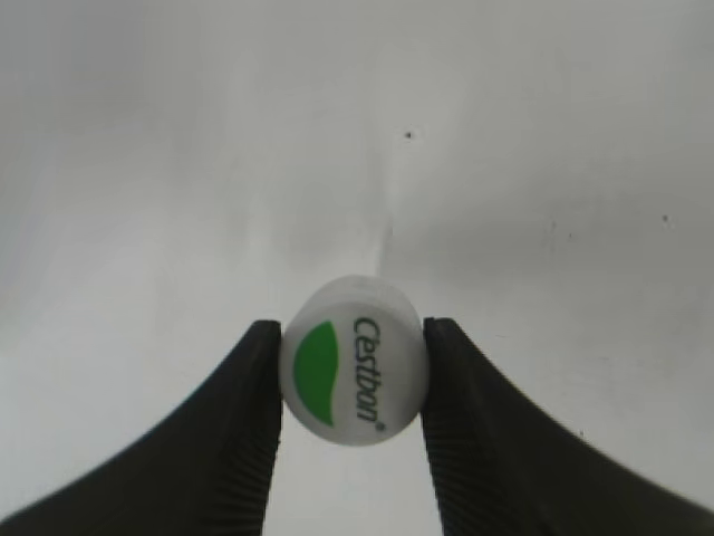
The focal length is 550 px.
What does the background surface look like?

plain whitish-grey with a few dark specks

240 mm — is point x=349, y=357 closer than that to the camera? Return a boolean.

true

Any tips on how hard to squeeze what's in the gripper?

firm enough not to slip, without crushing it

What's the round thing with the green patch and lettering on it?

a white Cestbon bottle cap

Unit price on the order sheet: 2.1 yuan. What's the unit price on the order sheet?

2.1 yuan

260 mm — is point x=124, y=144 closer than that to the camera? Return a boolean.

true

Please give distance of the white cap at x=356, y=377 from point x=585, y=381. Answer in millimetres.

~76 mm

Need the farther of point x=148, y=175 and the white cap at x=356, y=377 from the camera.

point x=148, y=175

